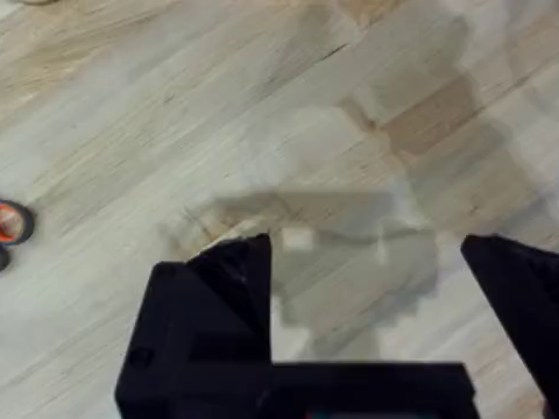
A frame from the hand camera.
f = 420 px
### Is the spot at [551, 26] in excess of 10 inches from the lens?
yes

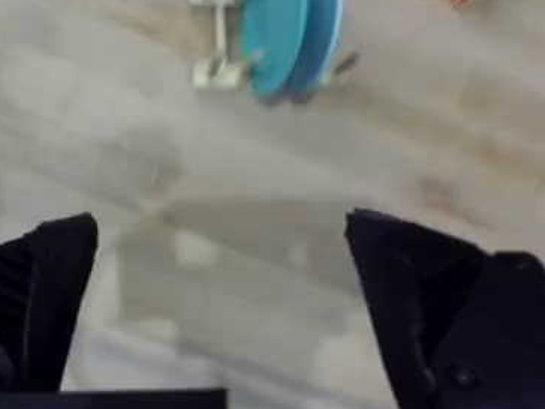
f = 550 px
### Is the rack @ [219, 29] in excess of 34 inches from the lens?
no

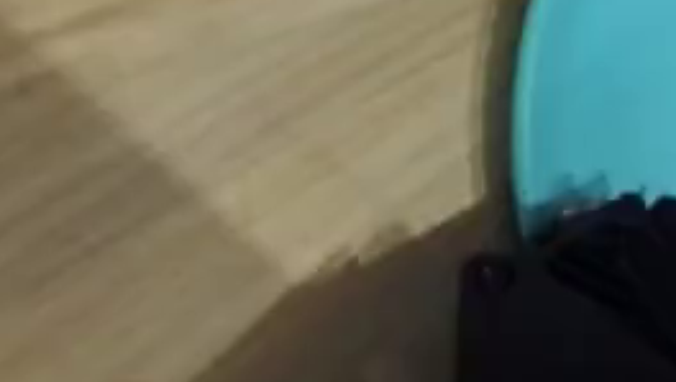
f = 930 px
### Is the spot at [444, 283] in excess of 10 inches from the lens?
no

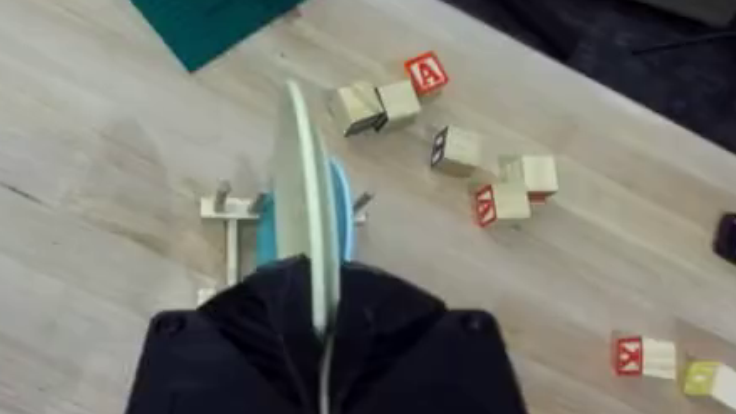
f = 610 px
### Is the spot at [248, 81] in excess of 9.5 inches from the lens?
yes

